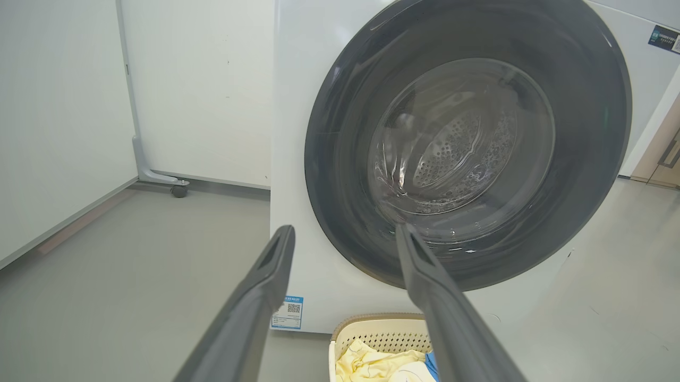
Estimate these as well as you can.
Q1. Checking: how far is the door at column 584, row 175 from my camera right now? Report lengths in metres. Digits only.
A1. 0.340

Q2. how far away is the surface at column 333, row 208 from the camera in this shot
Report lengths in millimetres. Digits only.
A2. 376

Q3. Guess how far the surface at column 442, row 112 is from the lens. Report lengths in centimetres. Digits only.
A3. 36.3

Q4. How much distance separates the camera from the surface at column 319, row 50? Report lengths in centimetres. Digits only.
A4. 29.9

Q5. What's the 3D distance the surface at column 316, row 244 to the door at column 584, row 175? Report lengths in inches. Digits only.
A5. 15.6

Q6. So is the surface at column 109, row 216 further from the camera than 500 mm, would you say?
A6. Yes

